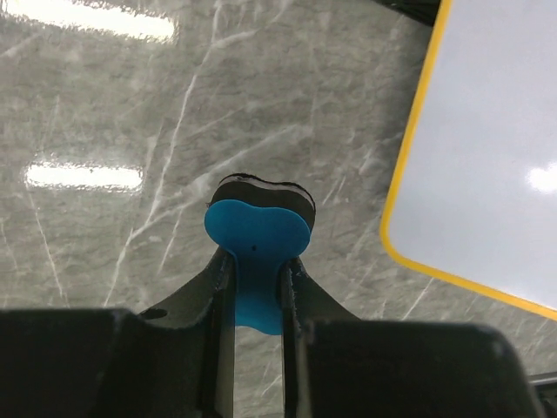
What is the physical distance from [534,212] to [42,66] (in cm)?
29.8

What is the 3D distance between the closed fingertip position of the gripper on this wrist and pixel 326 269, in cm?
17.3

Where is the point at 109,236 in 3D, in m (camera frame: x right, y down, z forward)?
(-0.123, 0.018, 0.248)

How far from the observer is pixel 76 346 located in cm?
3.3

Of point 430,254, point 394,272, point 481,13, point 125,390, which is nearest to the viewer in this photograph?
point 125,390

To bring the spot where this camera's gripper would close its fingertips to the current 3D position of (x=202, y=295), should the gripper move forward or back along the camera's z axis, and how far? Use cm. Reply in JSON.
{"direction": "back", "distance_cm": 6.0}

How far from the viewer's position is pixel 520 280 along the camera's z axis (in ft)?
0.675

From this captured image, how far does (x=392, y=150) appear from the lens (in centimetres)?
27.9

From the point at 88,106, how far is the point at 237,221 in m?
0.158

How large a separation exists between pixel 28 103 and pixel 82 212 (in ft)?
0.248

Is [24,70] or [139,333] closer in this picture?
[139,333]

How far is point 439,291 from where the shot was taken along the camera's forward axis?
0.361 m

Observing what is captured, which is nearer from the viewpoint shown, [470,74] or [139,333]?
[139,333]

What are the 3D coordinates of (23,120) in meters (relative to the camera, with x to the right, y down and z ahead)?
(-0.155, -0.056, 0.206)

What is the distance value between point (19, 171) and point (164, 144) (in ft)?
0.302

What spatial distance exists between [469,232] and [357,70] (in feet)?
0.444

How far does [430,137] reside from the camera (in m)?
0.211

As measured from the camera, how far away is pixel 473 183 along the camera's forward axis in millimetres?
204

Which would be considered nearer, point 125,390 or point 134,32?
point 125,390

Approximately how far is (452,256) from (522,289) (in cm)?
4.3

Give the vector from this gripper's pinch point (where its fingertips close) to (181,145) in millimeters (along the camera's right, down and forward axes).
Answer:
(-61, -63, 87)

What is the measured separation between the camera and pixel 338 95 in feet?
0.820

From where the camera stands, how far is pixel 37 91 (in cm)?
20.2

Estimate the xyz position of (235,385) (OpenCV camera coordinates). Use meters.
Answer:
(-0.008, 0.033, 0.064)

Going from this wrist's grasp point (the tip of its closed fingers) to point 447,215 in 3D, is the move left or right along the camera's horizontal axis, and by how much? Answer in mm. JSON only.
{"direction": "right", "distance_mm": 114}

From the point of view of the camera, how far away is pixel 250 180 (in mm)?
125

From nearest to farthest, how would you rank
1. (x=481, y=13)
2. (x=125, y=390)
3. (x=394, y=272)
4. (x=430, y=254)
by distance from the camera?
1. (x=125, y=390)
2. (x=481, y=13)
3. (x=430, y=254)
4. (x=394, y=272)
